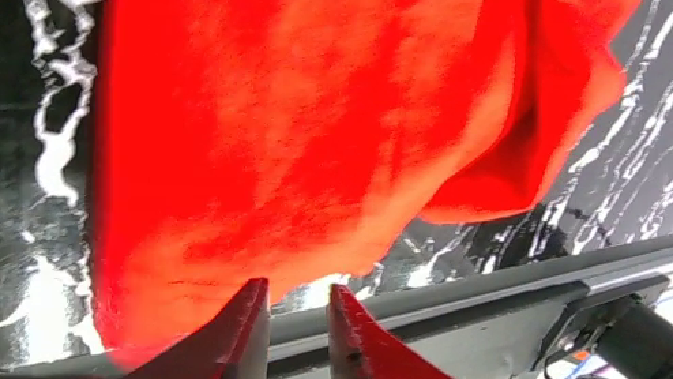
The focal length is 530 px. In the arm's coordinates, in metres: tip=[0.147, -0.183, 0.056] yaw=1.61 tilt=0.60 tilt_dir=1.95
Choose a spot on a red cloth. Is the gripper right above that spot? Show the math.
Red cloth: at (337, 67)
Going straight down, the gripper lands at: (232, 219)
Error right in the image ≈ 0.040 m
Error up in the image ≈ 0.042 m
Image right, in the arm's axes = (cos(yaw), sin(yaw)) = (cos(1.61), sin(1.61)) = (-0.039, 0.999)
Image up, in the arm's axes = (-sin(yaw), cos(yaw)) = (-0.999, -0.039)
Move = error right × image right + error up × image up = 0.040 × (-0.039, 0.999) + 0.042 × (-0.999, -0.039) = (-0.044, 0.038) m
Target = tip + move = (0.147, -0.183) + (-0.044, 0.038) = (0.103, -0.145) m
Distance to move = √((-0.044)² + 0.038²) = 0.058 m
Lined up (within 0.02 m)? 0.058 ≥ 0.02, so no
